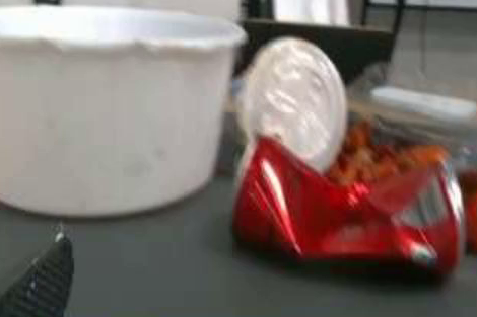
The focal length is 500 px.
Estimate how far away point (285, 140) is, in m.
0.39
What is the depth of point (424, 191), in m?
0.28
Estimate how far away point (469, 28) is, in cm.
269.8
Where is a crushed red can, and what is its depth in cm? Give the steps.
Location: (400, 219)
Endpoints: (238, 190), (463, 224)
Size in pixels = √((463 - 238)² + (224 - 190)²) = 228 px
True size ≈ 12.3 cm
Depth = focal length · true size / size in pixels = 500 · 12.3 / 228 = 27.0 cm
